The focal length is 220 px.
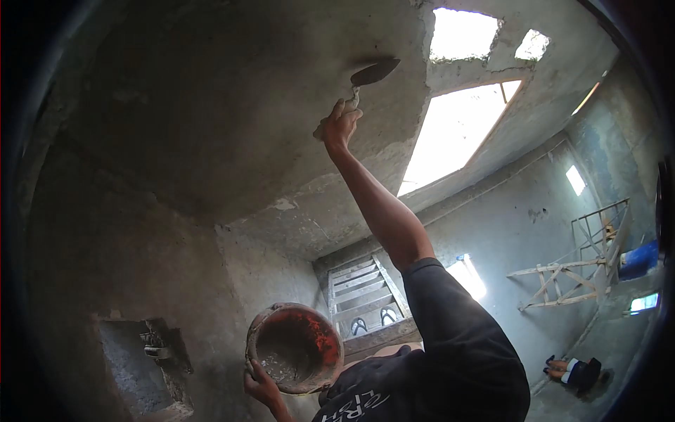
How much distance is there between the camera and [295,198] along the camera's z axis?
994mm

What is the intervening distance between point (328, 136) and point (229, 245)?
0.735m

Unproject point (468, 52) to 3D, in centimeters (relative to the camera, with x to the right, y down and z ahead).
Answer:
(48.5, -60.3, 54.9)

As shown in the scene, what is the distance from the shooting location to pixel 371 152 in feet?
2.936

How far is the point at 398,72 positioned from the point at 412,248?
0.484m

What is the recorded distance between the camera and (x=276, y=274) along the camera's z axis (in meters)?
1.324

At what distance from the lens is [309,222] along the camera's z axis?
1.365 meters

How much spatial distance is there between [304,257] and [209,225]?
1542mm

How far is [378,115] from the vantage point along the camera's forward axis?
67.3 centimetres

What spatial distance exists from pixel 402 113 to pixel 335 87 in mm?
329

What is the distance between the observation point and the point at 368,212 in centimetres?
39.8

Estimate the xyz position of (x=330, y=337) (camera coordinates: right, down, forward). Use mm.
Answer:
(-33, 403, 607)

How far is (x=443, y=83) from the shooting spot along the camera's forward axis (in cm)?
62.9

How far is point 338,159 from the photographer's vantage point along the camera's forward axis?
1.379 feet

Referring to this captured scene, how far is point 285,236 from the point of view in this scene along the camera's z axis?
1.404 meters

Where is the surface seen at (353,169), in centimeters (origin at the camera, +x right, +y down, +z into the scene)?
(2.3, -7.7, 40.2)
